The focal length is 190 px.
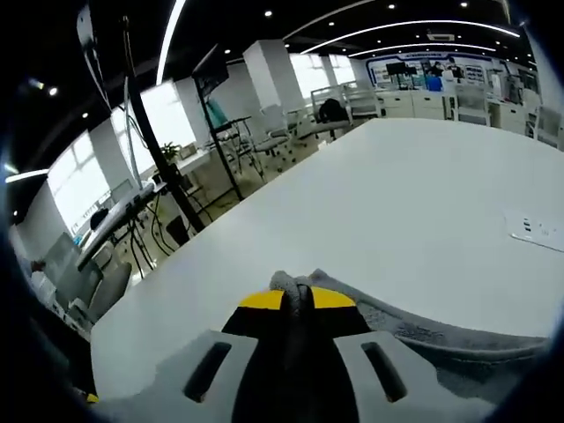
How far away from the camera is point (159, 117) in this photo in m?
3.017

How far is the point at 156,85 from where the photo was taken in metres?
2.695

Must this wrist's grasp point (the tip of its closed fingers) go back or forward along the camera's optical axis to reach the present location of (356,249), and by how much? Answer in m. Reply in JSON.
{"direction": "forward", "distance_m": 0.062}

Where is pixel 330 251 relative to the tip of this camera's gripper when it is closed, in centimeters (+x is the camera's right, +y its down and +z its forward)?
(3.0, -0.5, 7.3)

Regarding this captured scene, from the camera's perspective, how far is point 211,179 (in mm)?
2690

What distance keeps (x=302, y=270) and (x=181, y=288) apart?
0.177m

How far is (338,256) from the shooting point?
7.55 inches

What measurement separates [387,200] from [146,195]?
0.440m

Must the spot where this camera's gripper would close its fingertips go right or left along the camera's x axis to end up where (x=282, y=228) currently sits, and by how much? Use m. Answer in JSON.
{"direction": "left", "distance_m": 0.025}

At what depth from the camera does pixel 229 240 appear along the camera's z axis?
0.280 metres

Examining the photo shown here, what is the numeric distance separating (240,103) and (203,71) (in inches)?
123.04

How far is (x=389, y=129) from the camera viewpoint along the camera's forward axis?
0.519 m

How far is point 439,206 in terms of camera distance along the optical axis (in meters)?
0.190

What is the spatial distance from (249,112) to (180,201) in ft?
14.288

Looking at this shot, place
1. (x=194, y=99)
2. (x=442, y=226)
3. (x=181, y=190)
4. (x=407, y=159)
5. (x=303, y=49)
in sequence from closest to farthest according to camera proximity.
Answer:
(x=442, y=226) → (x=407, y=159) → (x=181, y=190) → (x=194, y=99) → (x=303, y=49)

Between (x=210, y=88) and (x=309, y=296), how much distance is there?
1679 mm

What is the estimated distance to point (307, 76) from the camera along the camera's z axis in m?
4.388

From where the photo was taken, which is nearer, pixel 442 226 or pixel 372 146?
pixel 442 226

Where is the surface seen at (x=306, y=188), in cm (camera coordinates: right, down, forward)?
(2.6, -3.3, 34.5)

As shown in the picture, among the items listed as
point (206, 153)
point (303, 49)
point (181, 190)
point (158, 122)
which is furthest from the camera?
point (303, 49)

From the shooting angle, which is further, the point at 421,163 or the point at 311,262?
the point at 421,163

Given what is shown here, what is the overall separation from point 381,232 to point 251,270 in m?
0.159

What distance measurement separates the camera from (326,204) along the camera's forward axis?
0.916ft

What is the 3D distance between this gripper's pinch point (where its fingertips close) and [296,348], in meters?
0.059

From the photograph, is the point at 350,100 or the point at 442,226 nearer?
the point at 442,226

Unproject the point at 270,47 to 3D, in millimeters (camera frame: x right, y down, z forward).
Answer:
(-493, -3513, 3001)

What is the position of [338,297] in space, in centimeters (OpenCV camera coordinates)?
(2.6, 5.1, 9.4)
